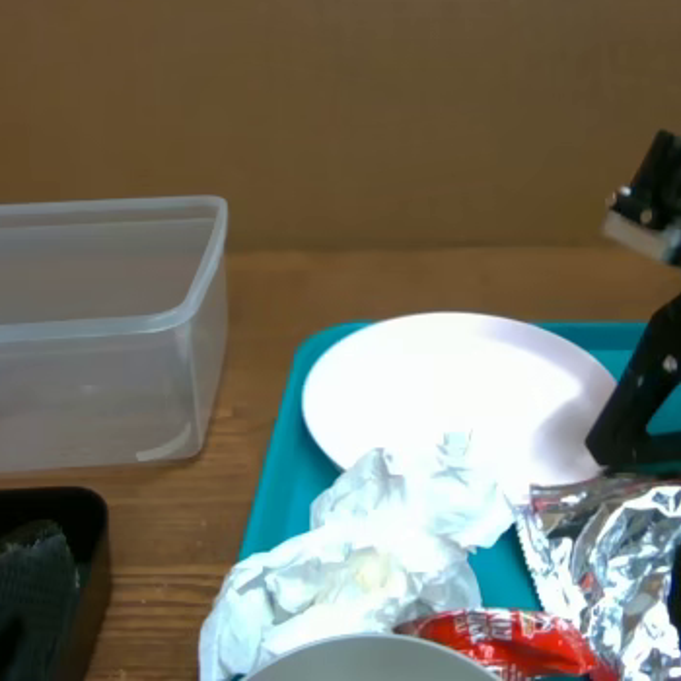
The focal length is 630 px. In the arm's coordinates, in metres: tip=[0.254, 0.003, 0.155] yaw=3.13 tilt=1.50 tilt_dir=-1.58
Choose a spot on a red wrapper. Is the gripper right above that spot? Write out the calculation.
Red wrapper: pixel (524, 643)
Going straight down, the gripper lands: below the picture
Gap right in the picture ≈ 0.057 m
Gap up in the picture ≈ 0.082 m
Picture right, in the arm's axes = (cos(yaw), sin(yaw)) = (cos(3.13), sin(3.13)) = (-1.000, 0.012)
Picture up, in the arm's axes = (-sin(yaw), cos(yaw)) = (-0.012, -1.000)
Move = gap right * picture right + gap up * picture up = 0.057 * (-1.000, 0.012) + 0.082 * (-0.012, -1.000) = (-0.058, -0.081) m
New position = tip + move = (0.254, 0.003) + (-0.058, -0.081) = (0.196, -0.078) m
Distance to move = sqrt((-0.058)^2 + (-0.081)^2) = 0.100 m
Lined up (within 0.02 m)? 0.100 >= 0.02, so no
